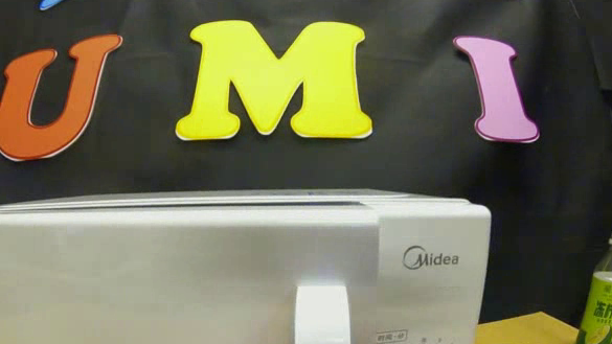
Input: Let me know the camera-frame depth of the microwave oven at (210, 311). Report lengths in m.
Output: 0.127
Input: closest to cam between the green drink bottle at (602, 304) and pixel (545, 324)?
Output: green drink bottle at (602, 304)
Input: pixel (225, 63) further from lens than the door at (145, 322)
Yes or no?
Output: Yes.
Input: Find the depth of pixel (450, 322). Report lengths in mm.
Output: 146
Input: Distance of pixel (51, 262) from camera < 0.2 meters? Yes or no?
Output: Yes.
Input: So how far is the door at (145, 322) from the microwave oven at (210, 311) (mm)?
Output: 33
